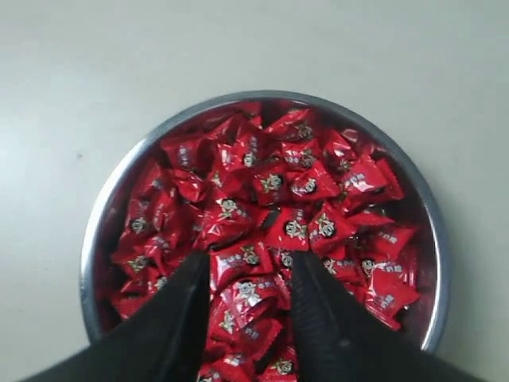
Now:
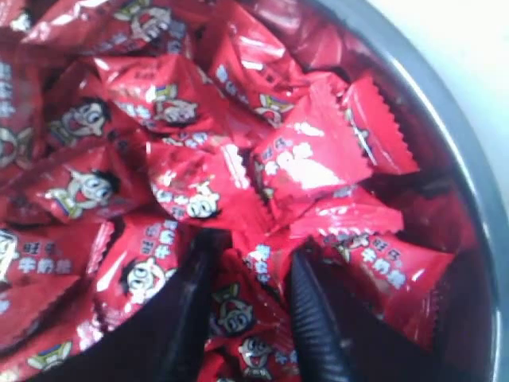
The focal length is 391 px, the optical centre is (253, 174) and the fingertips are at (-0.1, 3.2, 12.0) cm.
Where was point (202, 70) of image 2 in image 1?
[320, 148]
